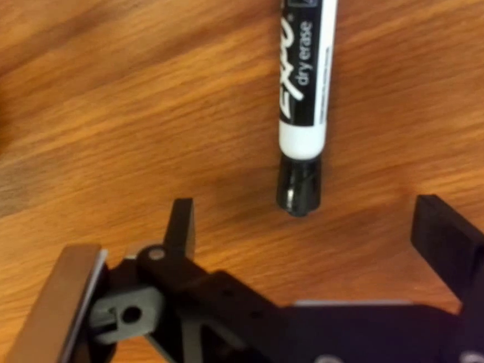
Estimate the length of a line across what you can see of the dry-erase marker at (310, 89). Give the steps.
Actual span ≈ 1.8 cm
Edge pixels: (279, 88), (329, 91)
Span in pixels = √((329 − 279)² + (91 − 88)²) = 50 px
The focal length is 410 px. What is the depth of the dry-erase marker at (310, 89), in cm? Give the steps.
Depth = focal length × actual span ÷ span in pixels = 410 × 1.8 ÷ 50 = 14.8 cm
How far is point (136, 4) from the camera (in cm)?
14.9
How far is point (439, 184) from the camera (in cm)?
17.2
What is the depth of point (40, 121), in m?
0.177
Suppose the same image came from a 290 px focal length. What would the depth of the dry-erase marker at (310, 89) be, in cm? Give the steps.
Depth = focal length × actual span ÷ span in pixels = 290 × 1.8 ÷ 50 = 10.4 cm
